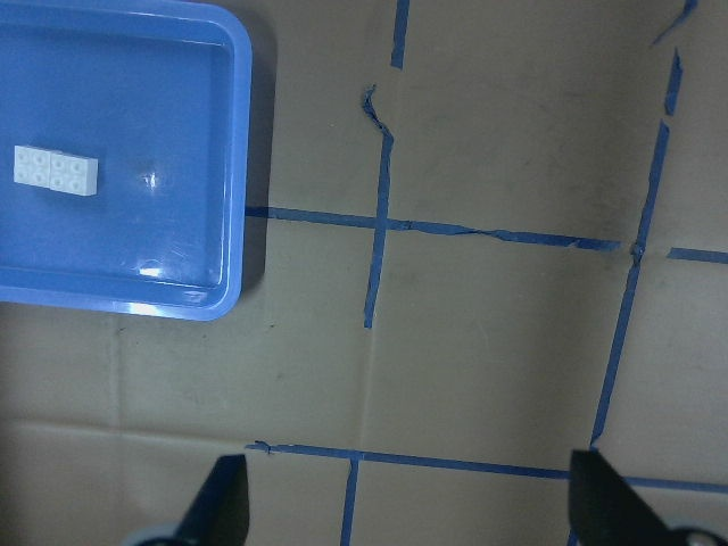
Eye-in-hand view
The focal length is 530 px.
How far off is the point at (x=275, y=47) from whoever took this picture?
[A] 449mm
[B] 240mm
[A] 449mm
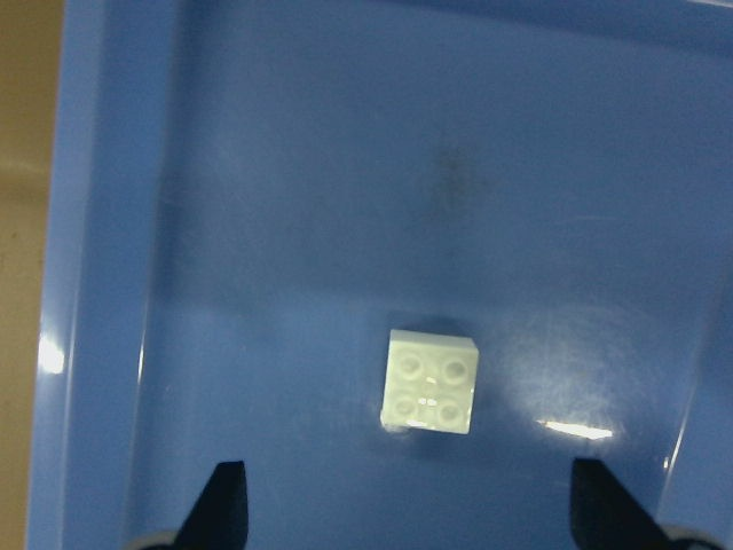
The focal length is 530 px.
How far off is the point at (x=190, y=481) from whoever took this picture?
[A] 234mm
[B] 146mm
[A] 234mm
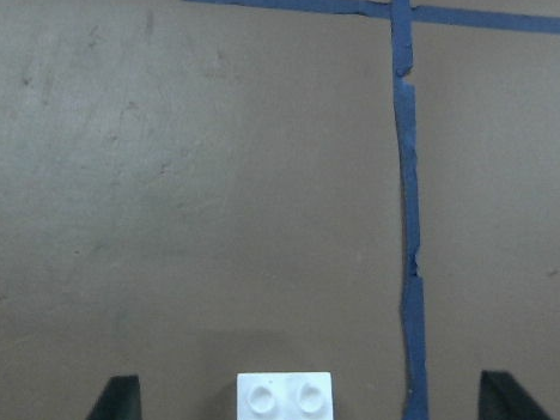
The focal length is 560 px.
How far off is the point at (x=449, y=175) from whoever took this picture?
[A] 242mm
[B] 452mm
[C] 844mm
[A] 242mm
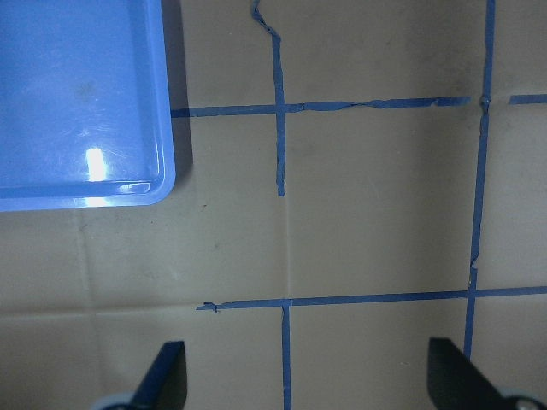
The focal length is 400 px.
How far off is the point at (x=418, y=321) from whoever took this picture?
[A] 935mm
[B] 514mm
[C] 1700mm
[B] 514mm
